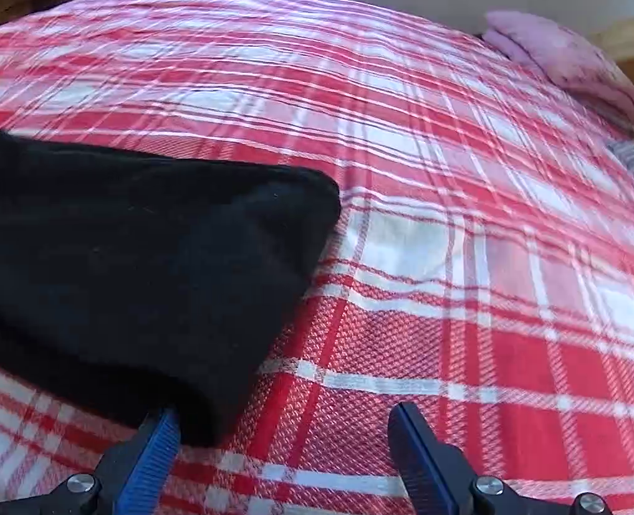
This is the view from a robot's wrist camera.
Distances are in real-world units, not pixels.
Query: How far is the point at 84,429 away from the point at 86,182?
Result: 0.138 m
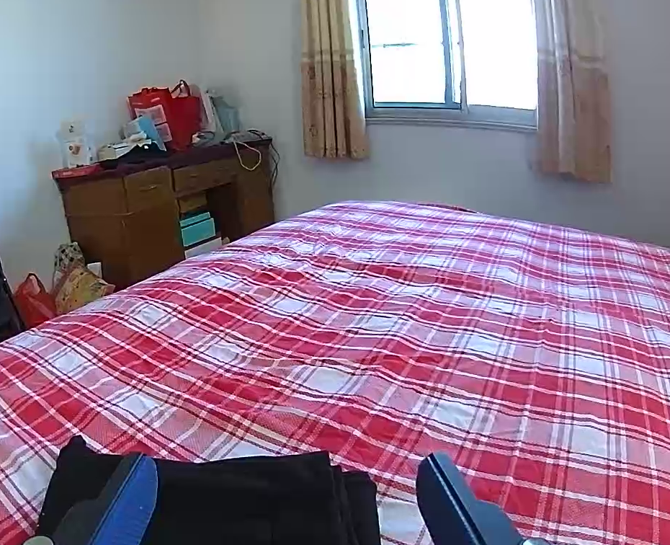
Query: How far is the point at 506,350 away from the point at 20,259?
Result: 2.197 m
